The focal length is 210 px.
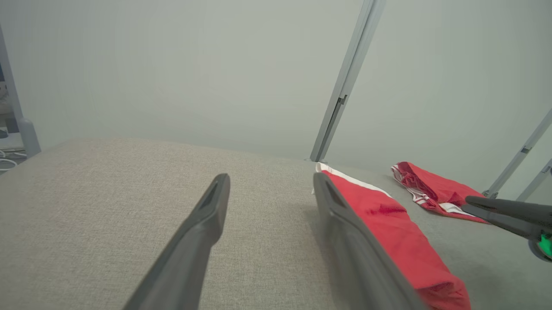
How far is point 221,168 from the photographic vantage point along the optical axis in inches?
15.21

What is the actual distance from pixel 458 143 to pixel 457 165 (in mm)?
123

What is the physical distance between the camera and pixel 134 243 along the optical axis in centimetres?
21.7

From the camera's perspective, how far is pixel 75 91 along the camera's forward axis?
63.6cm

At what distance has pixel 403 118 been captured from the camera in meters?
0.836

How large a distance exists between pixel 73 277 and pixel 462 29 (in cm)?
113.9

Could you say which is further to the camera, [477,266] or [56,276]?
[477,266]

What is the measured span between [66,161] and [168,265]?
40.2cm

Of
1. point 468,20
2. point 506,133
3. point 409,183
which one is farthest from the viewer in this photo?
point 506,133

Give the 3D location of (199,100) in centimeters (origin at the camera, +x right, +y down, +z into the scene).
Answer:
(-25.4, -21.4, 69.9)

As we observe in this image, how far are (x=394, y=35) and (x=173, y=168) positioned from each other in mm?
792

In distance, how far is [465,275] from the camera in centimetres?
27.9

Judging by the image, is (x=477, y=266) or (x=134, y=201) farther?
(x=477, y=266)

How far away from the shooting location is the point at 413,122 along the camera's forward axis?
0.849 m

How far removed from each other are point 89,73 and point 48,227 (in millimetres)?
627

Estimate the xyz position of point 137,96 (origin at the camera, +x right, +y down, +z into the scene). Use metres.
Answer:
(-0.442, -0.220, 0.667)

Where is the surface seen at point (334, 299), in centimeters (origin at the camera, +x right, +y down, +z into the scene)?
(6.0, 13.8, 21.3)

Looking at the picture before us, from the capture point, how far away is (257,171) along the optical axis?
0.405m

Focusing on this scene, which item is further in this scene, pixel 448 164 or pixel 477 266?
pixel 448 164

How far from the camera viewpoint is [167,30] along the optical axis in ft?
1.966

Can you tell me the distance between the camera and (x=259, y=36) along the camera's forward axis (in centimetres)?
64.0

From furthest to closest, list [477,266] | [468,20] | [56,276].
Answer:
[468,20], [477,266], [56,276]

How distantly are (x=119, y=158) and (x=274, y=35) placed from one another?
1.805 ft
